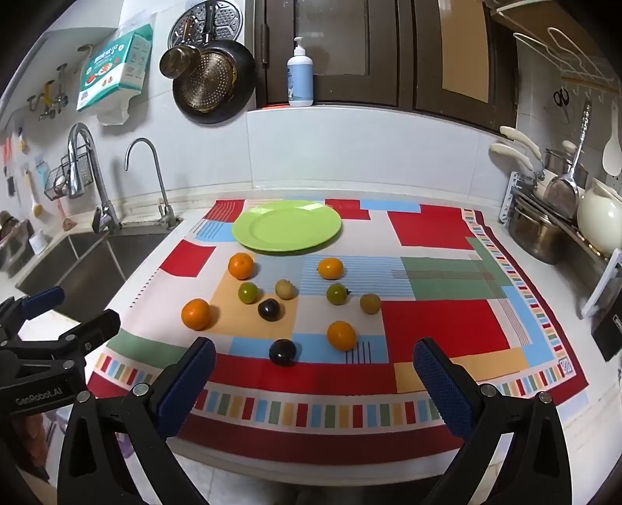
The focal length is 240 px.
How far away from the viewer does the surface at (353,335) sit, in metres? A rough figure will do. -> 0.25m
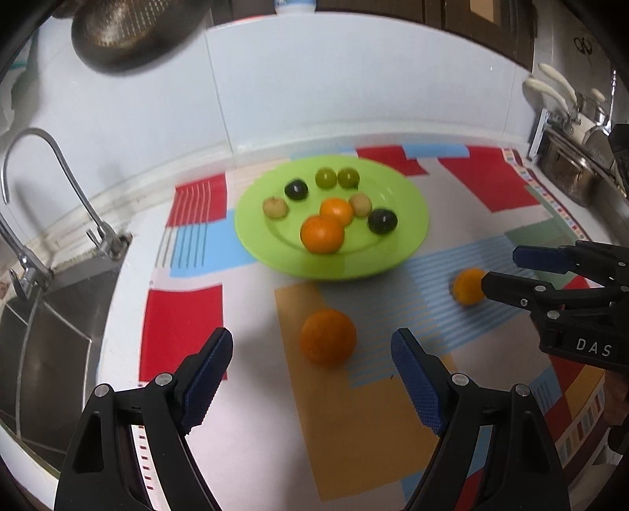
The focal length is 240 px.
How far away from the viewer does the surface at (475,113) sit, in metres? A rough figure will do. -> 0.33m
